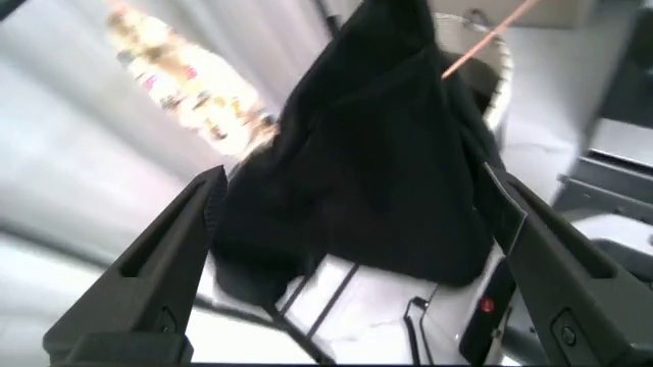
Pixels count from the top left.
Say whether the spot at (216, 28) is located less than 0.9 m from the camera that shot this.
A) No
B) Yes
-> A
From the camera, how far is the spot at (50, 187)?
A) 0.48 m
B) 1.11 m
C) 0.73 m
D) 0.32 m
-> B
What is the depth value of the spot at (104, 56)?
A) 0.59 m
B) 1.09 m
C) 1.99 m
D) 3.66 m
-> B
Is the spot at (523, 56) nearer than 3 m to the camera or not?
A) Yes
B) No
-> A
